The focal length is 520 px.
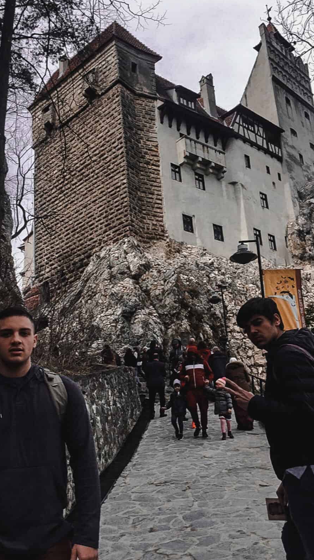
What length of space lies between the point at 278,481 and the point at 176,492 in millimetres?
1220

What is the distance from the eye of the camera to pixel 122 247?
25.5 m

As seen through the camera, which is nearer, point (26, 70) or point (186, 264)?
point (26, 70)

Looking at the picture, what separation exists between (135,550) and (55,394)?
9.59 feet

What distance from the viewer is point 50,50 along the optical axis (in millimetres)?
9062

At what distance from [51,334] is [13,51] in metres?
5.03

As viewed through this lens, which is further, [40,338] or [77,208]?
[77,208]

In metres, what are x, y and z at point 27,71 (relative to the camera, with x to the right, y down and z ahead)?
(-2.34, -3.78, 9.42)

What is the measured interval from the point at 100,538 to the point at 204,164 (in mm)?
27290

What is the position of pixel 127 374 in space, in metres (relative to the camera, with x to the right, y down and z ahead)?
(-0.70, 2.27, 12.59)

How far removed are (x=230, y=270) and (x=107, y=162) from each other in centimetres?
892

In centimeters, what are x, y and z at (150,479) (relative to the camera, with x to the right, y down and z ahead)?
(-8, 262, 688)

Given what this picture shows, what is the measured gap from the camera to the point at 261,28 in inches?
1562

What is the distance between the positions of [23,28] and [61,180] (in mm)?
21052

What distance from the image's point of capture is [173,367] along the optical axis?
49.4 ft

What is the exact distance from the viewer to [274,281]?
1309cm

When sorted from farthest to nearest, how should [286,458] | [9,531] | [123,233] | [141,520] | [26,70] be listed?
[123,233]
[26,70]
[141,520]
[286,458]
[9,531]

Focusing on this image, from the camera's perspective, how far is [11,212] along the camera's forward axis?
43.2 ft

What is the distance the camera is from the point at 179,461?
7.80m

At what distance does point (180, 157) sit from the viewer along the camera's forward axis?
96.8 ft

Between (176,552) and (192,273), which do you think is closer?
(176,552)

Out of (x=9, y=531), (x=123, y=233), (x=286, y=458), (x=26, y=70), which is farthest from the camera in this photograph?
(x=123, y=233)

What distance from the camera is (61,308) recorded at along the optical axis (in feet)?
34.1
